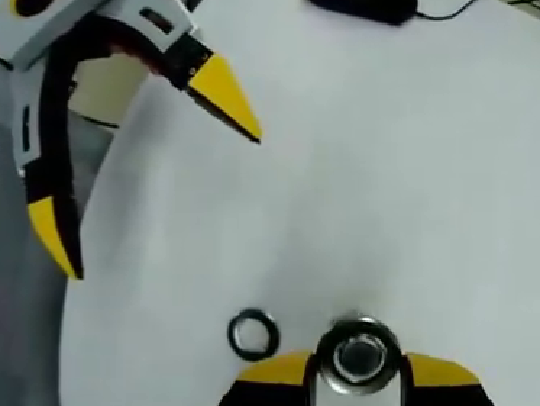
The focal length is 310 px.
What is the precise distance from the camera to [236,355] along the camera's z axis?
0.598 ft

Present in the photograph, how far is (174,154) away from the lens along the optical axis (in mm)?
234

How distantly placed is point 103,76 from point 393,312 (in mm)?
1285

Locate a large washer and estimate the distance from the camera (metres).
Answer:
(359, 354), 0.114 metres

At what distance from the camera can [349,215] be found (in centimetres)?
19.0

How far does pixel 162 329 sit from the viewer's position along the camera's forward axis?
199 millimetres

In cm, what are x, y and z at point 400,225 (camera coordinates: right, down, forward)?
(8.2, 1.4, 18.1)

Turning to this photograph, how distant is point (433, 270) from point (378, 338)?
0.081m

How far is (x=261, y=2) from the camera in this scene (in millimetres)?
268

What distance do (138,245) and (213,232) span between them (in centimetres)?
6.6

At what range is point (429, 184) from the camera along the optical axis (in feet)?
0.603

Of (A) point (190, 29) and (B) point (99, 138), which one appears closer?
(A) point (190, 29)

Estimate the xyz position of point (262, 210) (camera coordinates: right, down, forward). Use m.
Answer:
(-0.005, 0.005, 0.204)

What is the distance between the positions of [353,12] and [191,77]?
0.178 metres

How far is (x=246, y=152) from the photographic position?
0.219 meters

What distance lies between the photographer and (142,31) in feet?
0.438

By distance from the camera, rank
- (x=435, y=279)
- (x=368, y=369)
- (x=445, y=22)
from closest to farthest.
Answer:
1. (x=368, y=369)
2. (x=435, y=279)
3. (x=445, y=22)
